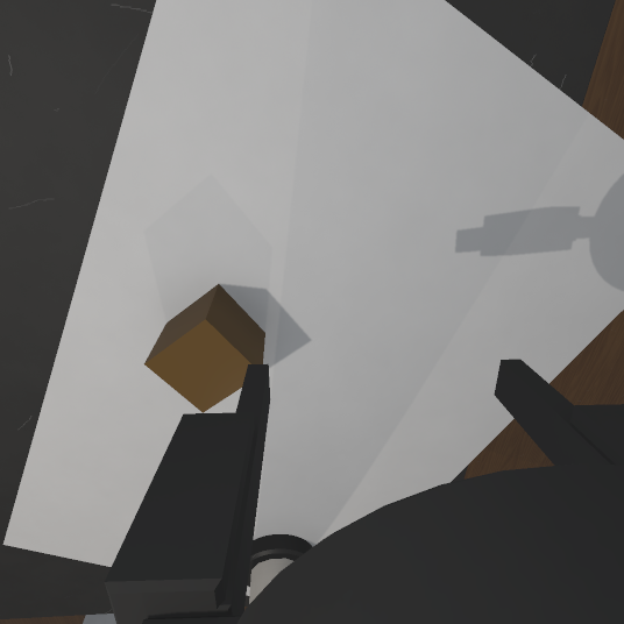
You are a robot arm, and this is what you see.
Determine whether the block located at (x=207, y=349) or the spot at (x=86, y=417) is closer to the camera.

The block located at (x=207, y=349).

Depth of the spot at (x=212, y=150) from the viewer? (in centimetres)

Approximately 25 centimetres.

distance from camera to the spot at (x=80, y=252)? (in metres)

Approximately 0.27 metres.

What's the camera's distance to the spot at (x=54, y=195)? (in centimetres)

Approximately 25 centimetres.

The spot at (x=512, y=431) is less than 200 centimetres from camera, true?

Yep.

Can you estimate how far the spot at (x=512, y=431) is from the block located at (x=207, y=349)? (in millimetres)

Approximately 1519 millimetres.

